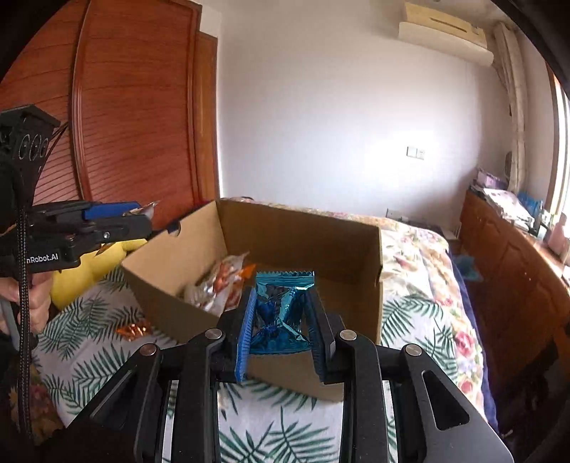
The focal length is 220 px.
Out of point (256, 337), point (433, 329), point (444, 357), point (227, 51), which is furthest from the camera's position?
point (227, 51)

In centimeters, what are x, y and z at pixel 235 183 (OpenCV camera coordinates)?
(-48.0, -57.4, 233.6)

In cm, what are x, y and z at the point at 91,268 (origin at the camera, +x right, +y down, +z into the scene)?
(-62.6, 10.6, 52.6)

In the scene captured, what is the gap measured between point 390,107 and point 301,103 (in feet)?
2.558

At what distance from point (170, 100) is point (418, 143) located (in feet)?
6.064

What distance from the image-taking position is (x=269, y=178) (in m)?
2.158

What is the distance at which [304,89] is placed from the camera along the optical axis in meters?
1.615

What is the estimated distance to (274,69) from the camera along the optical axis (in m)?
1.597

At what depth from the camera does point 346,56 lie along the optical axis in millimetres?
1332

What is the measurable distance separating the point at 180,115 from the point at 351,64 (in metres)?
1.441

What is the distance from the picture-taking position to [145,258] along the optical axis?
268 mm

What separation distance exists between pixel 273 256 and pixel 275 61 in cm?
199.9

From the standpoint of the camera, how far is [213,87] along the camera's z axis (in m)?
1.773

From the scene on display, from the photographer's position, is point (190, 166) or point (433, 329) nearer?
point (433, 329)

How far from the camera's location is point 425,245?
3.184 ft

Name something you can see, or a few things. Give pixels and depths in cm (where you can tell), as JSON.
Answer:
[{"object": "leaf-print cloth", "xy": [89, 321]}, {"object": "small shiny blue snack packet", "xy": [280, 313], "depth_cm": 11.2}, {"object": "orange wrapped snack", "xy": [134, 331], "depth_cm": 25.1}]

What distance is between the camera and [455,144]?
130.9 cm

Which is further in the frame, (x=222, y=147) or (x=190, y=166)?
(x=222, y=147)
